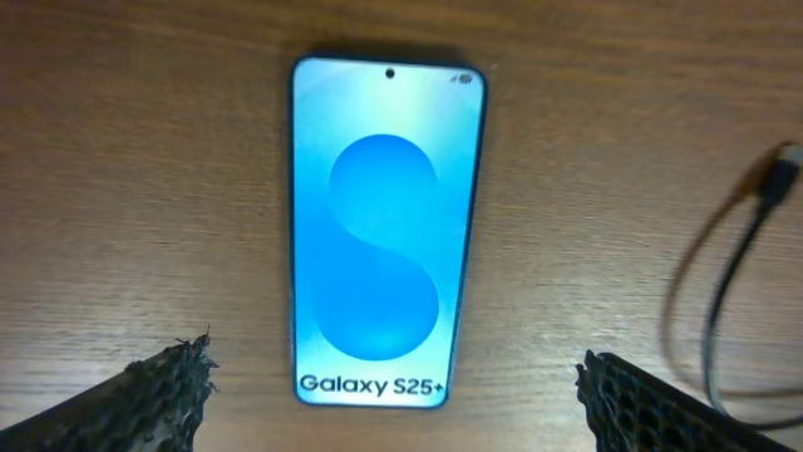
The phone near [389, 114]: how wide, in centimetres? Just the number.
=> 7.5
